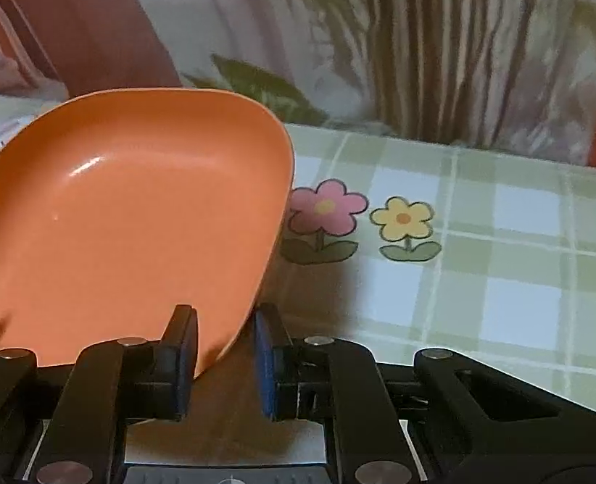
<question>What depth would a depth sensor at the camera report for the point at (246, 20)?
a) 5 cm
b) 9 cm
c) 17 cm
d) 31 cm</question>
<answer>d</answer>
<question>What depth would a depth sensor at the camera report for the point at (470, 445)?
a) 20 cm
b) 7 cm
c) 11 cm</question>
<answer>b</answer>
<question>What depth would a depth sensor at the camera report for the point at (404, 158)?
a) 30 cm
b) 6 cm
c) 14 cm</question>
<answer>a</answer>
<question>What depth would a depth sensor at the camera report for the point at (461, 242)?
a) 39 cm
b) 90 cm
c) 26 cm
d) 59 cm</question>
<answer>c</answer>
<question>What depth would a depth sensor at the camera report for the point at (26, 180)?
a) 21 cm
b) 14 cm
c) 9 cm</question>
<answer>a</answer>
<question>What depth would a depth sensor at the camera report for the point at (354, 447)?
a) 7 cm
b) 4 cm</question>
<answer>a</answer>
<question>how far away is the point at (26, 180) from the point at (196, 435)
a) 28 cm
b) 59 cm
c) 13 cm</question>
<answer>c</answer>
